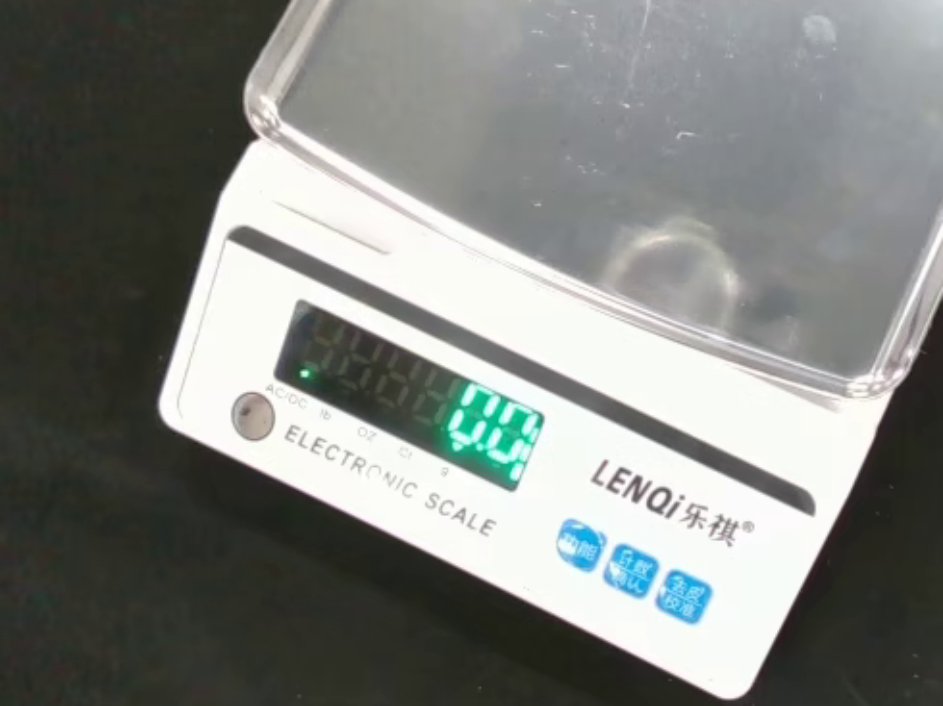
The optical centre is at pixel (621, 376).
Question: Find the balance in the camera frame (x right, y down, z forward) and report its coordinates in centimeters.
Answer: (-0.5, -4.6, 31.1)

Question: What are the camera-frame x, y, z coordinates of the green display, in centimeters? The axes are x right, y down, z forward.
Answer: (-7.9, -0.4, 33.1)

